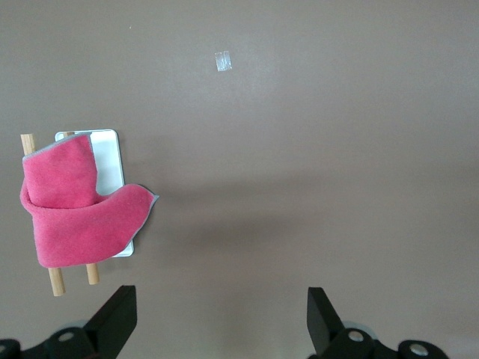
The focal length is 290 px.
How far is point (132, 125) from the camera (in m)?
0.52
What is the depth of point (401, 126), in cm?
52.8
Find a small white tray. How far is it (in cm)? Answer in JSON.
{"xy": [110, 179], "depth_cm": 53.2}
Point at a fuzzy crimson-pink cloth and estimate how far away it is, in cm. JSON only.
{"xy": [82, 227], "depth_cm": 42.9}
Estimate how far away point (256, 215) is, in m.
0.56
